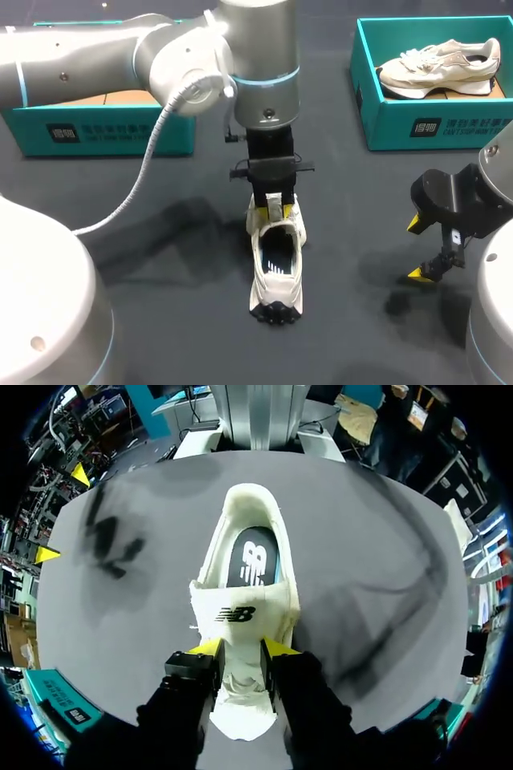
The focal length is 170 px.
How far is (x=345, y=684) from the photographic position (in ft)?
0.617

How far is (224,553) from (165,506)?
0.616 ft

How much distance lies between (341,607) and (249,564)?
14.7 centimetres

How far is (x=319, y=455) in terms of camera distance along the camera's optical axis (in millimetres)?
578

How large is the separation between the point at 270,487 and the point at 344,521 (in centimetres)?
14.3

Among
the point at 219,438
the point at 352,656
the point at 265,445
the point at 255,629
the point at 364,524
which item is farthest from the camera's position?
the point at 219,438

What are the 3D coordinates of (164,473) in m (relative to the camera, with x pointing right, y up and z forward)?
(-0.195, 0.234, 0.297)

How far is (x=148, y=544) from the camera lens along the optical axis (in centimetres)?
25.3

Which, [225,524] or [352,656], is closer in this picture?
[225,524]

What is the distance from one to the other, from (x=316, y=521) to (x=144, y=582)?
29.8 centimetres

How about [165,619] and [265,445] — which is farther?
[265,445]

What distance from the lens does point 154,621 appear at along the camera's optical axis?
8.71 inches

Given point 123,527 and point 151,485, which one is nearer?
point 123,527

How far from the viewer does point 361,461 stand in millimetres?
760

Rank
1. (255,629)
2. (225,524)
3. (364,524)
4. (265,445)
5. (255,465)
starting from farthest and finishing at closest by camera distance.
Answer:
(265,445) → (255,465) → (364,524) → (225,524) → (255,629)

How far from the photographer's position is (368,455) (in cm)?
68.8

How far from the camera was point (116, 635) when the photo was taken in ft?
0.705

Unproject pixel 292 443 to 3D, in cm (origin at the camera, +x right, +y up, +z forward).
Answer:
(18.5, 59.4, 57.1)

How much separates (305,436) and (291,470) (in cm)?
65.2

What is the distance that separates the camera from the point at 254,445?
0.525 m

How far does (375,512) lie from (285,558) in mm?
272

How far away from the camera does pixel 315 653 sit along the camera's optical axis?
20.4 cm

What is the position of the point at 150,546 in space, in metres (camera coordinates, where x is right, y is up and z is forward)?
(-0.170, 0.052, 0.252)
